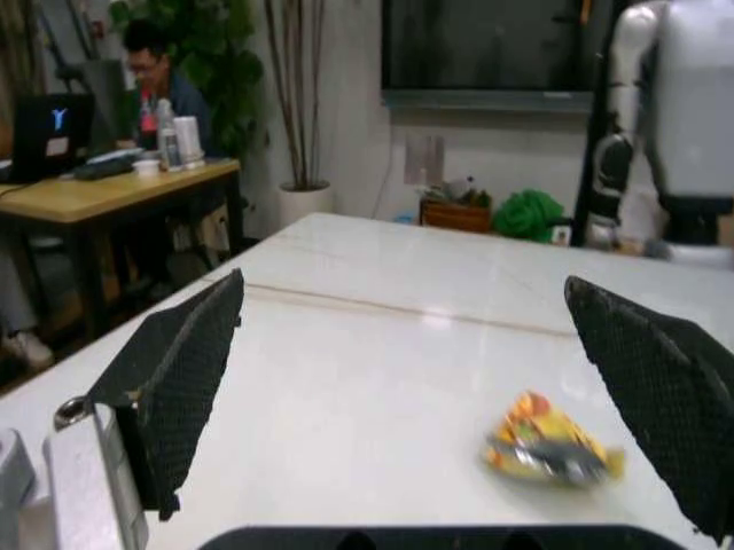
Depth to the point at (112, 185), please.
4.5 ft
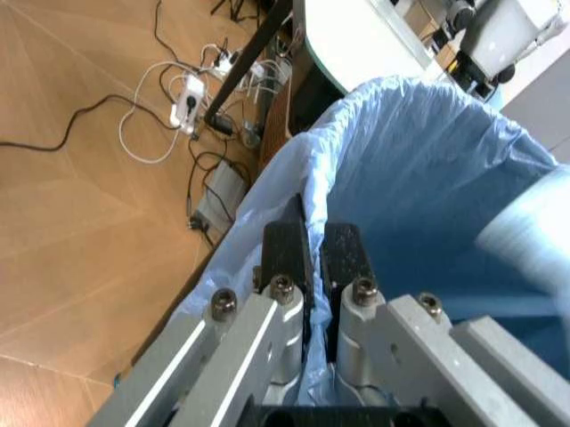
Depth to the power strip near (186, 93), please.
3.6 ft
